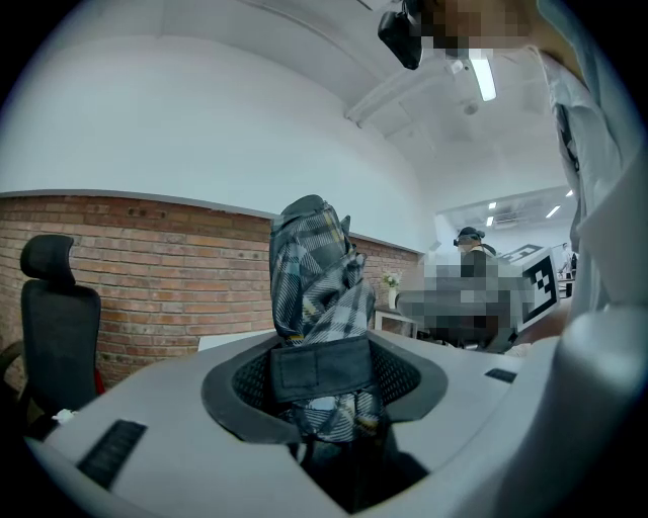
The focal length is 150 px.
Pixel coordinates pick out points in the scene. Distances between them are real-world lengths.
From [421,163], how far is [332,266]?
11.682ft

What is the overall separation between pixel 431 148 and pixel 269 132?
2828 mm

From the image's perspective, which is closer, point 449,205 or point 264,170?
point 264,170

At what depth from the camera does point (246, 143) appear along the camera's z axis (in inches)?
28.76

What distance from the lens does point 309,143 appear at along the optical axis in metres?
1.020

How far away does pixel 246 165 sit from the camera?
735 mm

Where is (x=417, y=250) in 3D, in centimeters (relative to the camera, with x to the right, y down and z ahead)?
(139.1, -10.2, 208.6)

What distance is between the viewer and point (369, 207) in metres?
1.384

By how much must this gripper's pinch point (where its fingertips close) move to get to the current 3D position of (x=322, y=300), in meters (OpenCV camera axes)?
(-0.010, -0.025, -0.014)

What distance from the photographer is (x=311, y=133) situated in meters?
1.042

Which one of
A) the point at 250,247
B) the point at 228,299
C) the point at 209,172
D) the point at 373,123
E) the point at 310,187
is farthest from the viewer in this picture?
the point at 373,123

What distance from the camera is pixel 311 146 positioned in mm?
1030

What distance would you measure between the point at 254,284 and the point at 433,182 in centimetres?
324.3

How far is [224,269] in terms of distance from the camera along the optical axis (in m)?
0.773

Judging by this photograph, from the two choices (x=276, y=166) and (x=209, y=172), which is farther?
(x=276, y=166)

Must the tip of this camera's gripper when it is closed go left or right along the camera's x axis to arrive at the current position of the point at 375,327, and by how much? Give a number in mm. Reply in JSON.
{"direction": "right", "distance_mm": 521}

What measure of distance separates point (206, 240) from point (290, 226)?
0.892 metres

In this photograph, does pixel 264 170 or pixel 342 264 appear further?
pixel 264 170

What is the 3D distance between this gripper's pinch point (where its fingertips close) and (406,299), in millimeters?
110

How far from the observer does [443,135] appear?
180.8cm

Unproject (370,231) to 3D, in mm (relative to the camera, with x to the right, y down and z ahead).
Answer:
(416, -240, 1363)

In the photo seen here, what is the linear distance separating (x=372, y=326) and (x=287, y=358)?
5.417 ft

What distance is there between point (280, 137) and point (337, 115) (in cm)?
91.7

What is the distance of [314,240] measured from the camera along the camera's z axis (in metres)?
0.104

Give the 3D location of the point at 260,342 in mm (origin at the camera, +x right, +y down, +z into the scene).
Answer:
(-41, 55, 87)

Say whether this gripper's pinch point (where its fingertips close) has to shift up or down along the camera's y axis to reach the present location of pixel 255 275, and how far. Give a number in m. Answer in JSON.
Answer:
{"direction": "down", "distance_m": 0.060}

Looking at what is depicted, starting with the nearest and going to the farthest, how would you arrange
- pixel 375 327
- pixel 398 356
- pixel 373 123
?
pixel 398 356 < pixel 375 327 < pixel 373 123
